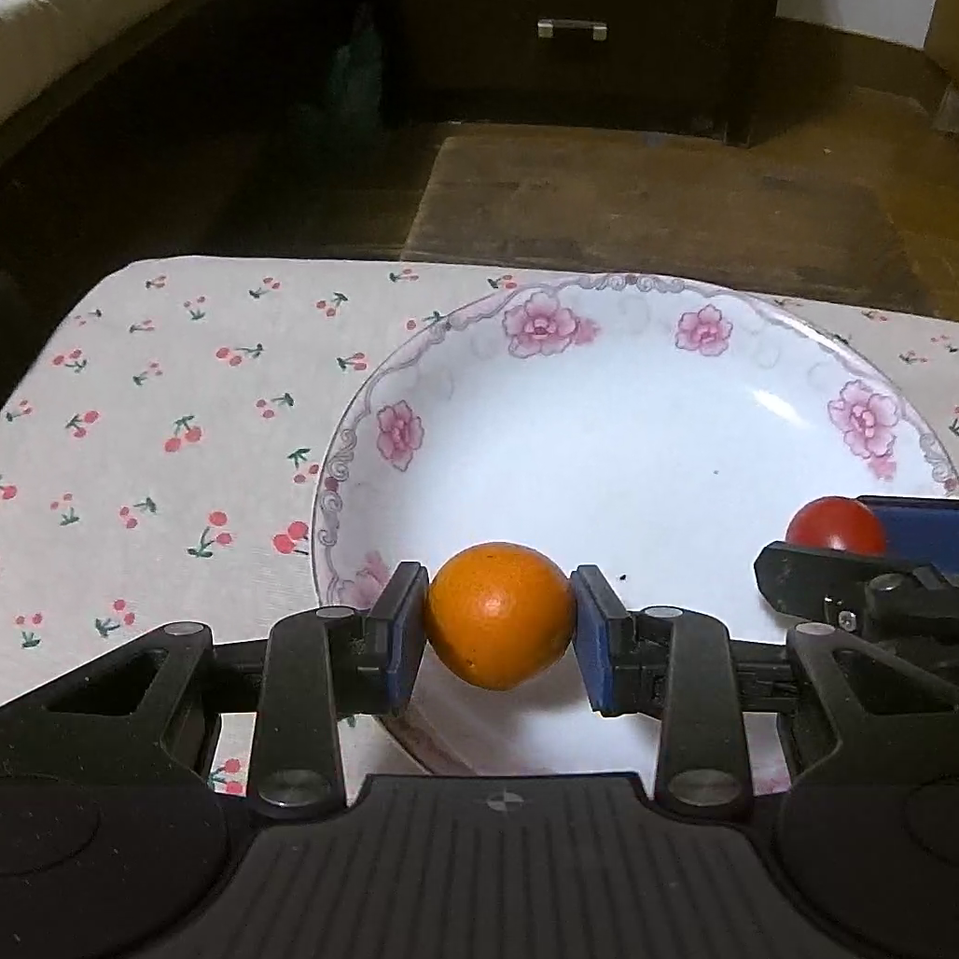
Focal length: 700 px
<question>The small round orange fruit — how wide is it in reality? Round it.</question>
<answer>3 centimeters</answer>
<question>Check which of the small round orange fruit and the cherry-print cloth is farther from the camera.</question>
<answer>the cherry-print cloth</answer>
<question>How far is the small round orange fruit located at (497,616) from the cherry-print cloth located at (140,485)? Round it.</question>
<answer>15 centimeters</answer>
